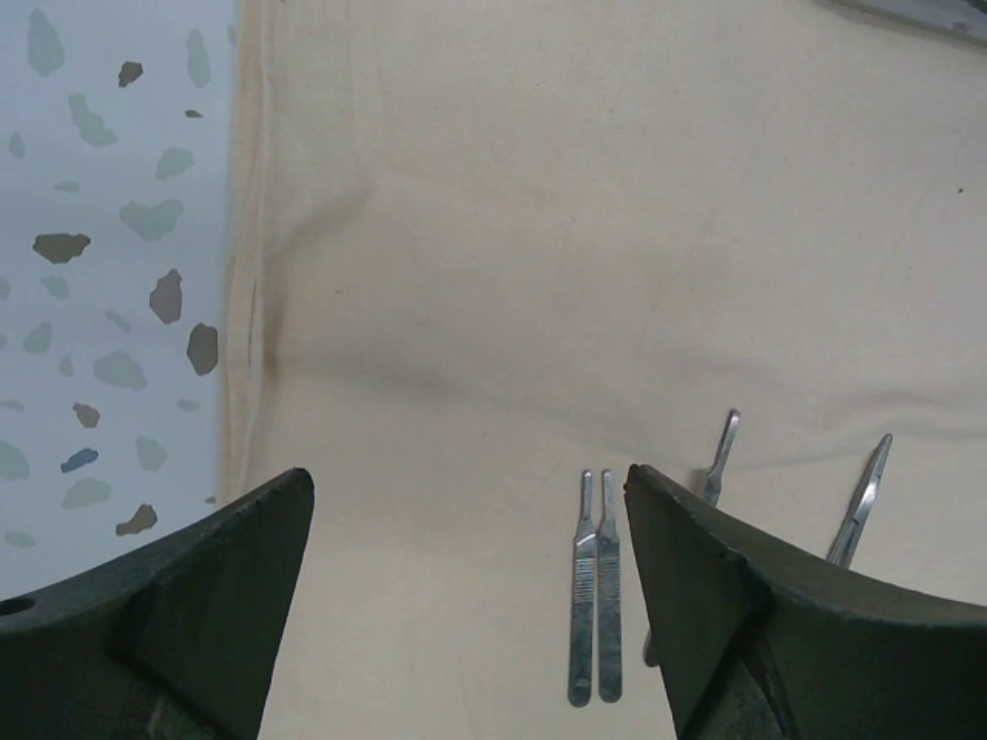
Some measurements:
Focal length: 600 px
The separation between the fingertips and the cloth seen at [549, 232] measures 0.12 m.
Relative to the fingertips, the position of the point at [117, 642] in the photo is lower.
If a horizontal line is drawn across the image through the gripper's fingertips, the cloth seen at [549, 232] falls above it.
